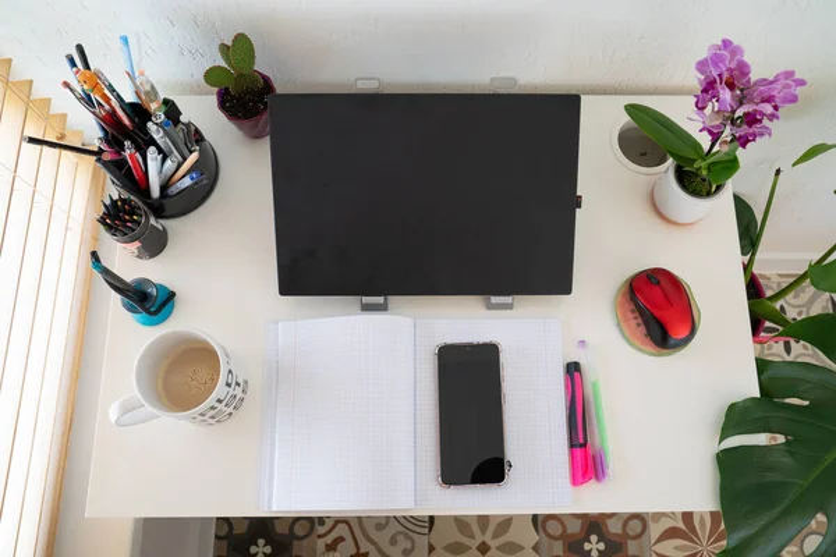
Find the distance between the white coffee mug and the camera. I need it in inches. Around 33.1 in
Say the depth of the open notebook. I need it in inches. Around 35.6 in
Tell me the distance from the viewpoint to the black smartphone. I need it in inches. Around 35.7 in
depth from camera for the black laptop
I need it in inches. Around 36.4 in
